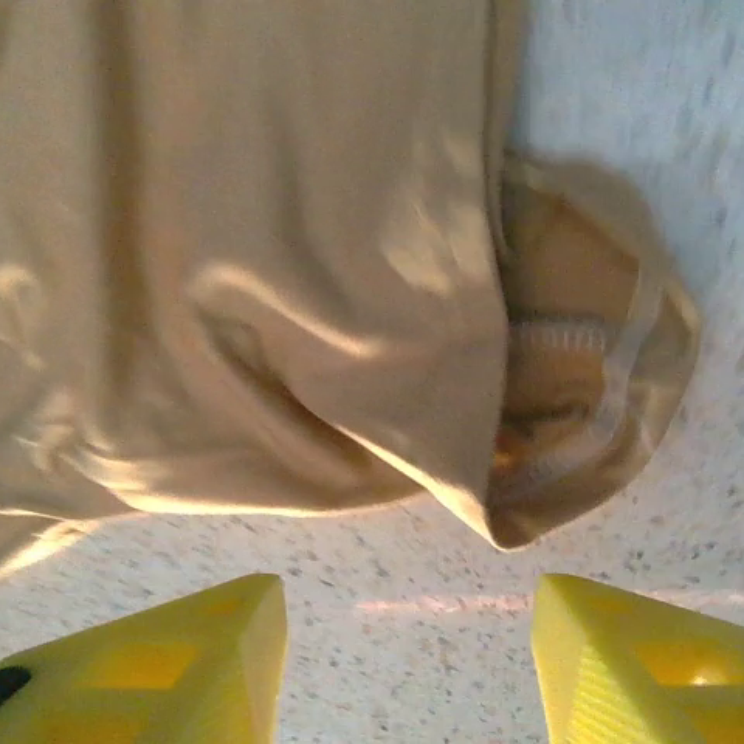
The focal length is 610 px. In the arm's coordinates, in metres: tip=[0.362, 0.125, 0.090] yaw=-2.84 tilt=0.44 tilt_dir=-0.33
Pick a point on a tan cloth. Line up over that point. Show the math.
Tan cloth: pixel (202, 244)
Where the gripper would land: (495, 472)
Error right in the picture ≈ -0.091 m
Error up in the picture ≈ 0.057 m
Picture right, in the arm's axes = (cos(yaw), sin(yaw)) = (cos(-2.84), sin(-2.84)) = (-0.955, -0.297)
Picture up, in the arm's axes = (-sin(yaw), cos(yaw)) = (0.297, -0.955)
Move = error right × picture right + error up × picture up = -0.091 × (-0.955, -0.297) + 0.057 × (0.297, -0.955) = (0.104, -0.027) m
Target = tip + move = (0.362, 0.125) + (0.104, -0.027) = (0.466, 0.098) m
Distance to move = √(0.104² + (-0.027)²) = 0.107 m
Lined up before moving (within 0.02 m)? 0.107 ≥ 0.02, so no
